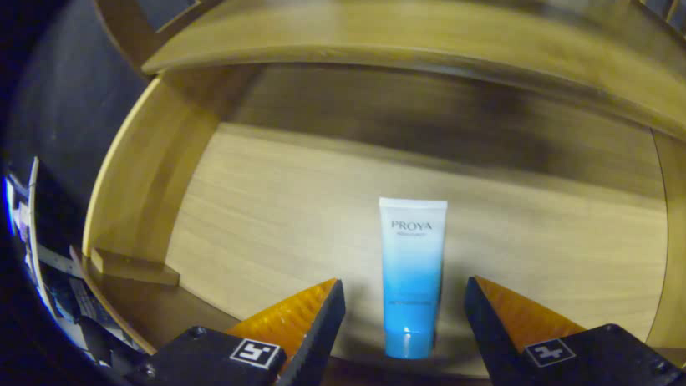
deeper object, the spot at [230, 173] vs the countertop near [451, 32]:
spot at [230, 173]
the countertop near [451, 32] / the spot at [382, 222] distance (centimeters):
14.4
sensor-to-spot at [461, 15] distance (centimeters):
10.0
